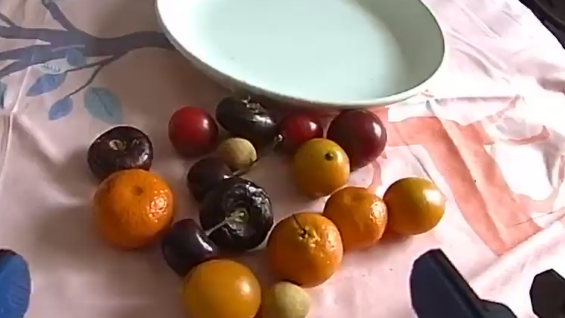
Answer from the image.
**Question:** Suppose you tipped the photo onto its side so its top edge faced right. Which of the dark purple fruit at column 123, row 148 or the smooth orange fruit at column 135, row 204 would sit nearer the left edge?
**Answer:** the smooth orange fruit

**Question:** The smooth orange fruit at column 135, row 204 would fall on which page of a book spread, left or right, if the image is printed as-is?
**Answer:** left

